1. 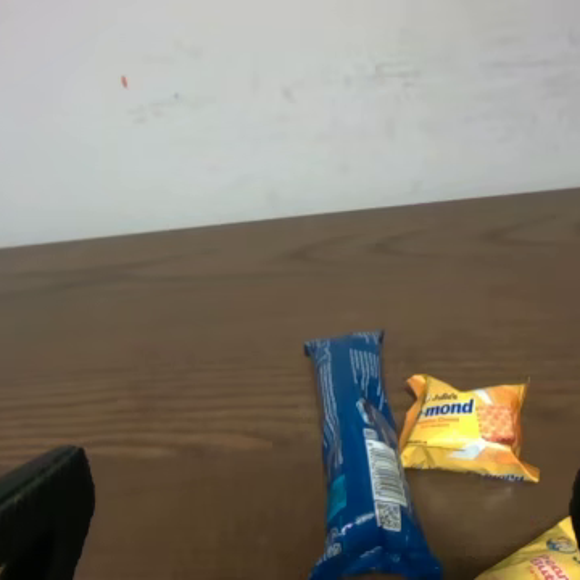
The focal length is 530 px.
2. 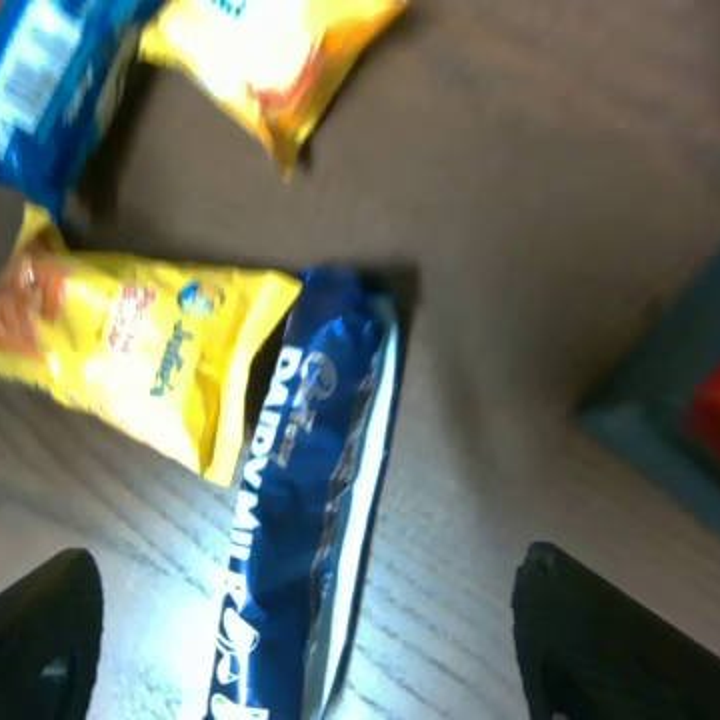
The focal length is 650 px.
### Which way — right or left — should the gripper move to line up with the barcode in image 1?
Right

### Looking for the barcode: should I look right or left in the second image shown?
Left

